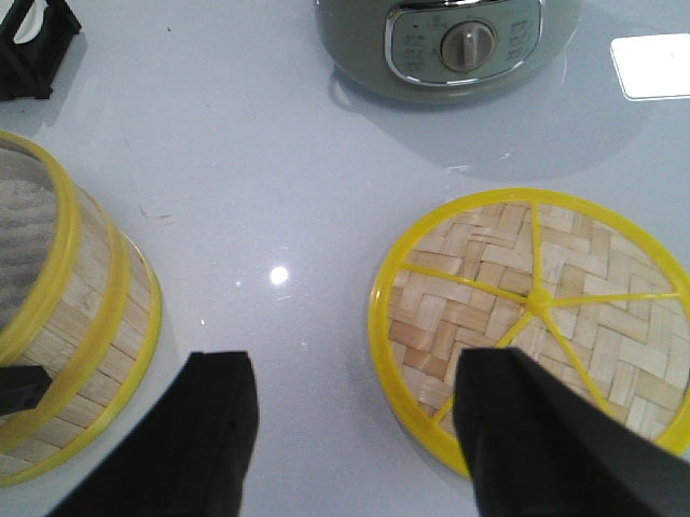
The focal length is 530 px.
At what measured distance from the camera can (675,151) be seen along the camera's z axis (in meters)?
0.437

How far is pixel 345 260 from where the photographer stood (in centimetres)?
42.3

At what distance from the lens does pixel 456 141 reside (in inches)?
18.53

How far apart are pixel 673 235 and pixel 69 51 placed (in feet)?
2.067

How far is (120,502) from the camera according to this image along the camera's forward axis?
6.7 cm

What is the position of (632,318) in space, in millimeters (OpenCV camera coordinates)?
(184, 46, 339)

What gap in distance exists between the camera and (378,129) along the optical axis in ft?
1.605

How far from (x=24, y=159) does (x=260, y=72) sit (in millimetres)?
258

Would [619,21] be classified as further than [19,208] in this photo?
Yes

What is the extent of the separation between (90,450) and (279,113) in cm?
32.7

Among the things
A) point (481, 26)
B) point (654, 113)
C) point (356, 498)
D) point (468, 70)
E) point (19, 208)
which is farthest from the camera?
point (654, 113)

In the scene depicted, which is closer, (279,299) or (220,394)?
(220,394)

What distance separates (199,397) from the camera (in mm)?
89

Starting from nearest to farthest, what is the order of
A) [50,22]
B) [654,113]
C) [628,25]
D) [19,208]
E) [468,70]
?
[19,208]
[468,70]
[654,113]
[628,25]
[50,22]

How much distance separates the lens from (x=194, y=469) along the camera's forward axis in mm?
73

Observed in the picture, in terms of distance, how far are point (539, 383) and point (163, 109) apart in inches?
20.64

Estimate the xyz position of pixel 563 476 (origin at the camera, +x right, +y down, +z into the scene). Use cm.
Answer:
(3.0, 3.1, 7.3)

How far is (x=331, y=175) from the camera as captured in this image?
46.9 centimetres

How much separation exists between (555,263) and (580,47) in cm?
26.3

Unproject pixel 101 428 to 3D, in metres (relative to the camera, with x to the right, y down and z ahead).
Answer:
(-0.165, 0.125, 0.368)

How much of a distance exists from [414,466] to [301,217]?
0.702ft

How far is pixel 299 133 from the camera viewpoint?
49.9 cm

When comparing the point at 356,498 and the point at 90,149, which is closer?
the point at 356,498
